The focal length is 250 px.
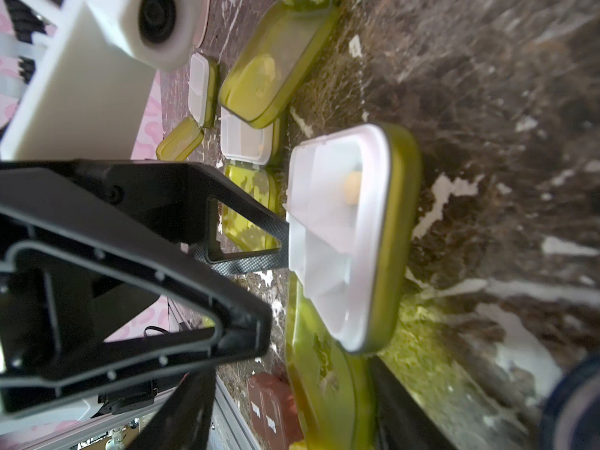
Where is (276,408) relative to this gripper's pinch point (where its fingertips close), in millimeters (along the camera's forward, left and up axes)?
(75, 12, -66)

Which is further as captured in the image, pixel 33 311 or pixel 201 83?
pixel 201 83

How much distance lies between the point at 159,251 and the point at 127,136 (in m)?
0.08

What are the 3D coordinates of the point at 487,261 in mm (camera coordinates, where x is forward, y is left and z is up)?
(88, -63, -12)

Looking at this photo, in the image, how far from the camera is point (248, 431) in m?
0.27

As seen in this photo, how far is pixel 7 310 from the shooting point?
6.1 centimetres

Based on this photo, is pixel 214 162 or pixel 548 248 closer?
pixel 548 248

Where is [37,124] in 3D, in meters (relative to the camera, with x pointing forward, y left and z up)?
(0.083, 0.091, 0.032)

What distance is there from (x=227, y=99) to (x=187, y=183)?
62 millimetres

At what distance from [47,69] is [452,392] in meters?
0.18

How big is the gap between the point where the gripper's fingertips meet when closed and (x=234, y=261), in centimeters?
6.8

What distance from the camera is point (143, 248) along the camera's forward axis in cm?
6.4

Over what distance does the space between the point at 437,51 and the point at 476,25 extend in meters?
0.01

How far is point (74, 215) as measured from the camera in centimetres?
6.1

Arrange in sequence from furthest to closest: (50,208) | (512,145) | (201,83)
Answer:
(201,83)
(512,145)
(50,208)

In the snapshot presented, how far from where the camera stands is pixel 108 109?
10.2cm

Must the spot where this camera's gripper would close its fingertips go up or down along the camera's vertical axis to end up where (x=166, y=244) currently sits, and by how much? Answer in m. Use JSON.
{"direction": "up", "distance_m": 0.046}

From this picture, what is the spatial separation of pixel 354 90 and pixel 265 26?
8.3 cm

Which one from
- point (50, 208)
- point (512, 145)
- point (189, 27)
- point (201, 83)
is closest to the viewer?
point (50, 208)

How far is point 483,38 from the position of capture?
3.35 inches

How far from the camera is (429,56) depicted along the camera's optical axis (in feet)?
0.32

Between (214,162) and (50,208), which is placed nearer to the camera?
(50,208)

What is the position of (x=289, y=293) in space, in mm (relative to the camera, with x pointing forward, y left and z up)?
(186, 8, -47)

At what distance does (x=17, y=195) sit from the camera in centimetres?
5.7

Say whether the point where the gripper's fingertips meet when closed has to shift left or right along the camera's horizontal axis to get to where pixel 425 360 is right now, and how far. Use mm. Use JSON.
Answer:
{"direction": "right", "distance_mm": 56}

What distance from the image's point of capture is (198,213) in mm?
144
